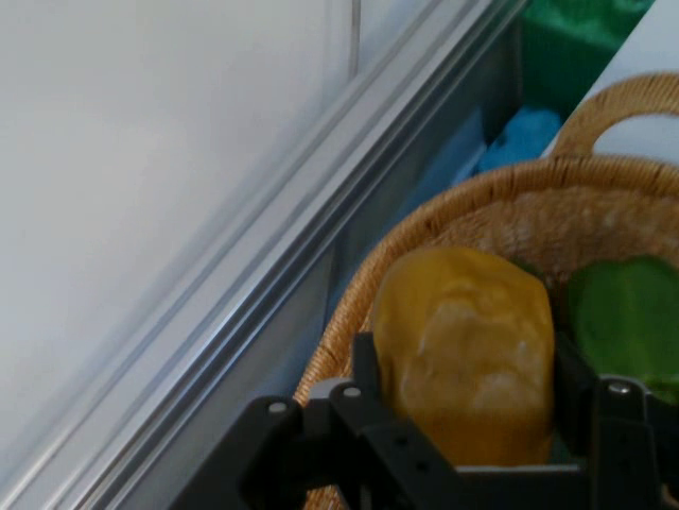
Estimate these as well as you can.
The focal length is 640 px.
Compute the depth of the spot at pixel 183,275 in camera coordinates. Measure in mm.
514 mm
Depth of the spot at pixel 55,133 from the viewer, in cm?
37.8 cm
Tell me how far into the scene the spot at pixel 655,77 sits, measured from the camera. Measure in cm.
31.7 cm
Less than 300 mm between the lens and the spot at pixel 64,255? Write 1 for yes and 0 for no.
0
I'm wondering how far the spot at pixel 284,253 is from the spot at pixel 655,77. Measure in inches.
11.0 in
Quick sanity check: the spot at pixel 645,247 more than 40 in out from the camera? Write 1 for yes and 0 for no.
0
